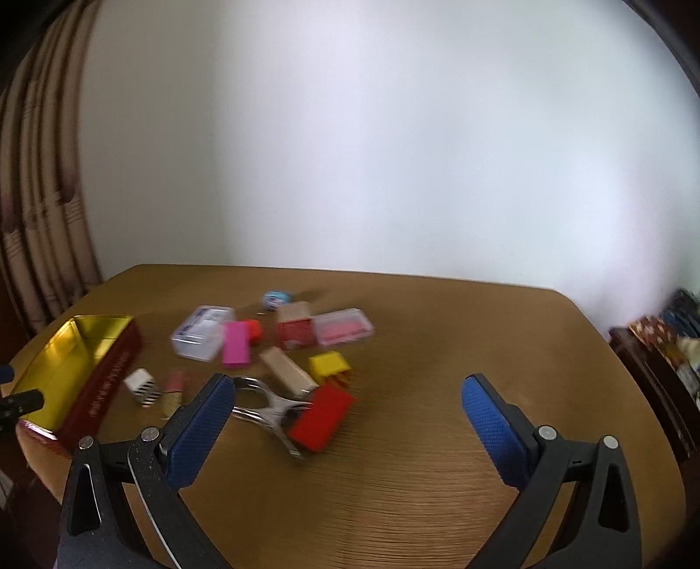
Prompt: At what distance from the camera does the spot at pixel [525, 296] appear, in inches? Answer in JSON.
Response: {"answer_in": 18.0}

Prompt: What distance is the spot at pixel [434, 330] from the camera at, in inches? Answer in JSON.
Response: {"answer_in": 14.7}

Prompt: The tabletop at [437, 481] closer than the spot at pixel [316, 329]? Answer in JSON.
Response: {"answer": true}

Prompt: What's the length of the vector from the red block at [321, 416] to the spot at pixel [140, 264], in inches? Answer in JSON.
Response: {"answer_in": 30.3}

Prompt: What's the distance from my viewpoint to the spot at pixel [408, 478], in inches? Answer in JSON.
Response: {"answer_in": 7.5}

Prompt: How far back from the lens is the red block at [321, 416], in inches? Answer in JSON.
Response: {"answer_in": 8.4}

